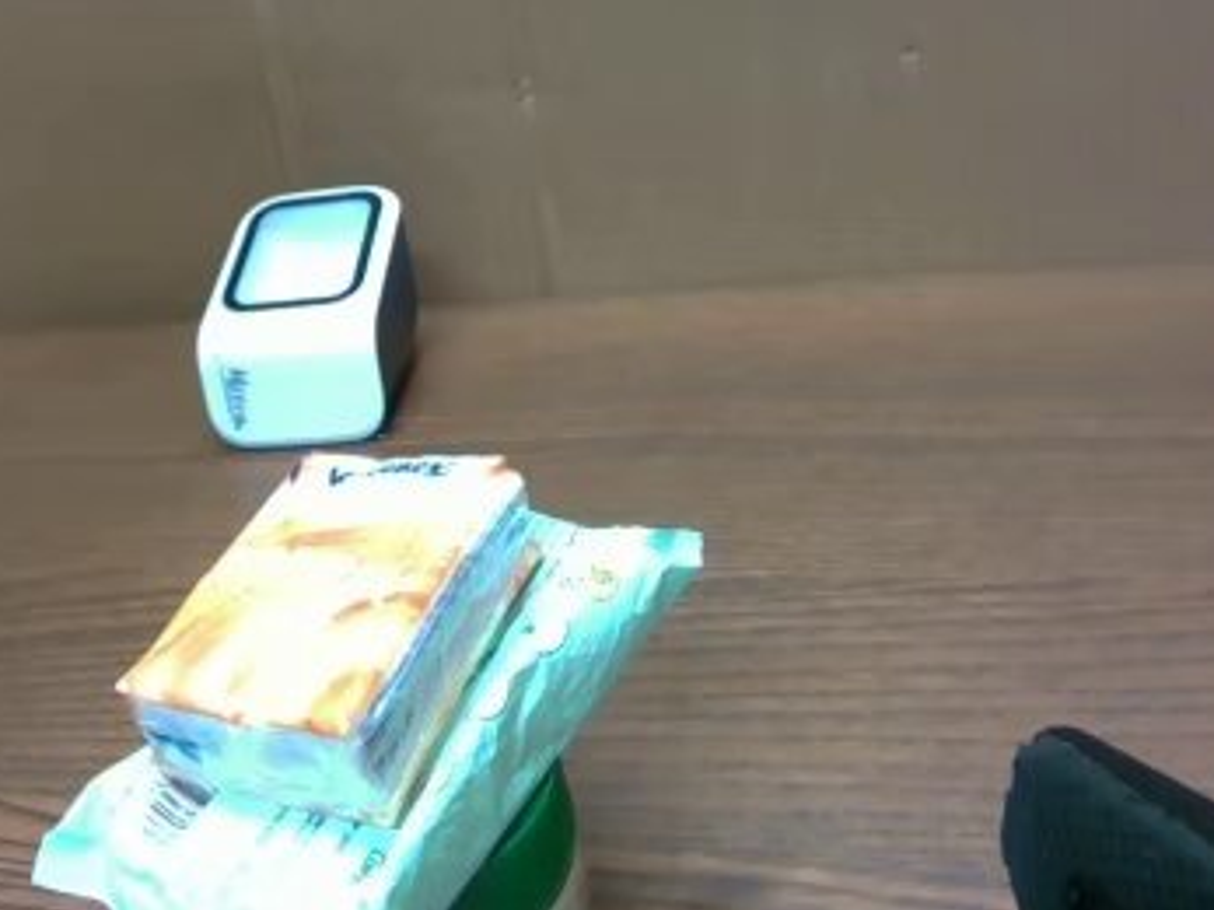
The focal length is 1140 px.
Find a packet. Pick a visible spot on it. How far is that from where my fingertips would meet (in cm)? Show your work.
Where the fingertips would meet: at (467, 780), depth: about 9.5 cm
Packet: at (306, 670), depth: about 19.4 cm
Forward = object depth - fingertip depth = 19.4 - 9.5 = 9.9 cm
Right of the fingertips: about -2.8 cm
Down from the fingertips: about 1.8 cm
Total distance = sqrt(forward^2 + right^2 + down^2) = sqrt(9.9^2 + (-2.8)^2 + 1.8^2) = 10.4 cm
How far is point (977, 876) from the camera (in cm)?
27.7
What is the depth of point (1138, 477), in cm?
40.6
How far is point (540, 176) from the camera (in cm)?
62.1
